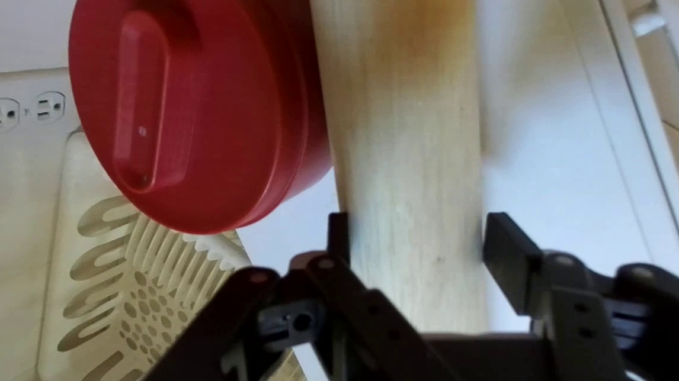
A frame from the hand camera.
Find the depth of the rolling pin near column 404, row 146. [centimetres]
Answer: Around 15.1 cm
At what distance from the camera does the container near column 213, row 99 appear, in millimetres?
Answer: Around 165 mm
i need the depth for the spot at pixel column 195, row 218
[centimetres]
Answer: Around 19.4 cm
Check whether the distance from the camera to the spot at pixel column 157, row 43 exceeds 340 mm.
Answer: No
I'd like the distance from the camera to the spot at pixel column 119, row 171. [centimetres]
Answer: Around 19.7 cm
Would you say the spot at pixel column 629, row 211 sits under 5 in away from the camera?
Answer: No
